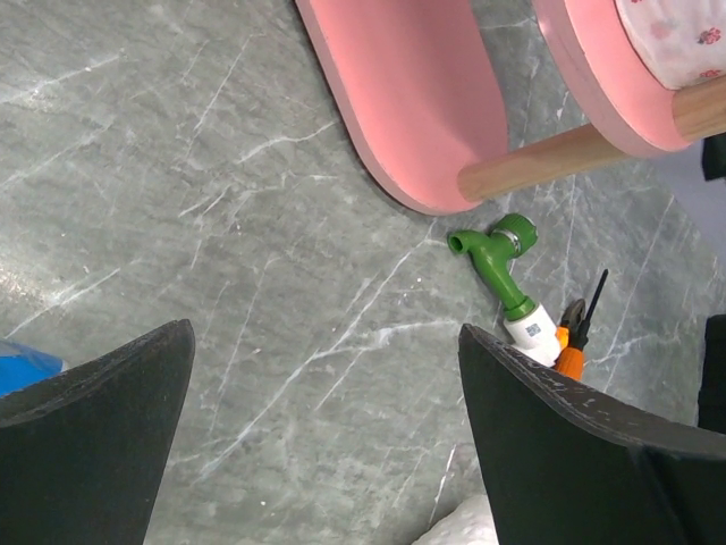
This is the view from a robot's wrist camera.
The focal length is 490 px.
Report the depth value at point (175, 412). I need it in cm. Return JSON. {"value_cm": 13.0}
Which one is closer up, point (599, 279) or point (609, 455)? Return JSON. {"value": "point (609, 455)"}
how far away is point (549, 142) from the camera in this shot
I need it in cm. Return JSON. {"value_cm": 34.6}
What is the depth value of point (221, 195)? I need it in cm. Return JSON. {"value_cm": 32.2}
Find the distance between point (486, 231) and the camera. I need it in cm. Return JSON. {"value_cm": 47.7}
